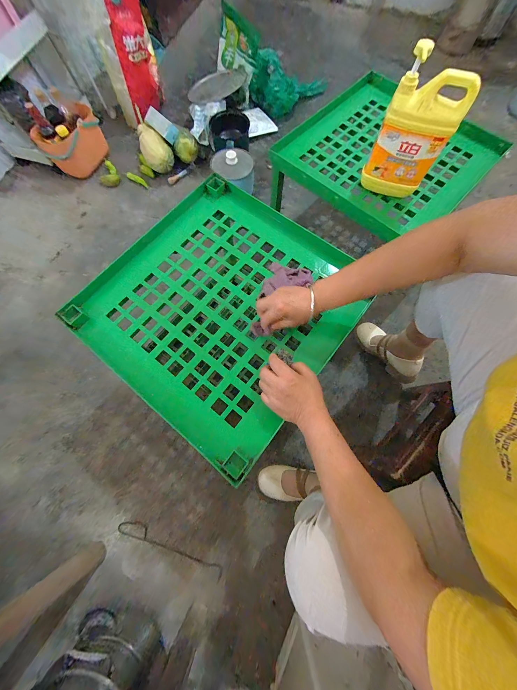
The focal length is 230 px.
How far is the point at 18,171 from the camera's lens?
1080 mm

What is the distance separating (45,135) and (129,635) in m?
1.682

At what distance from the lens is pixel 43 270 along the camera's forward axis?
3.161ft

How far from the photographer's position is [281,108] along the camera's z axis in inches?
44.51

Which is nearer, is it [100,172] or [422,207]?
[422,207]

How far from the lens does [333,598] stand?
26.6cm

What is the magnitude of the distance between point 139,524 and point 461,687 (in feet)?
2.630

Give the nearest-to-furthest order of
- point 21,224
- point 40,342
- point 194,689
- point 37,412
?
point 194,689
point 37,412
point 40,342
point 21,224

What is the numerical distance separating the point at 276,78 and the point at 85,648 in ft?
6.597

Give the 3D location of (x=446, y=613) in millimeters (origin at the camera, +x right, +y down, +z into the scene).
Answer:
(151, 216, 186)

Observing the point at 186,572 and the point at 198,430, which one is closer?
the point at 198,430

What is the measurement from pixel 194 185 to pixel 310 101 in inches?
31.17

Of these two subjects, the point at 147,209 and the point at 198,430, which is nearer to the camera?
the point at 198,430

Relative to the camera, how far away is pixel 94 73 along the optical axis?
1.079m

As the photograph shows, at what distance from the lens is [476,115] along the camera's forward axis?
1.291 m

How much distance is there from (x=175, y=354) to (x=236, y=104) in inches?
55.35

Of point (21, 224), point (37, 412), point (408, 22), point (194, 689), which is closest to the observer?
point (194, 689)

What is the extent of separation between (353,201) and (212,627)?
1.199m

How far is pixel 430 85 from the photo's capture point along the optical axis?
0.452m

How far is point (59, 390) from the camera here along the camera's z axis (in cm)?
81.1

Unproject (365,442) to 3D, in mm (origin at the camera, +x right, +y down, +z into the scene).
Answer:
(333, 302, 716)

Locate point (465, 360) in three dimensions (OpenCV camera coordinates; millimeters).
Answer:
(411, 32, 458)

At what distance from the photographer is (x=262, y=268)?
0.535 meters
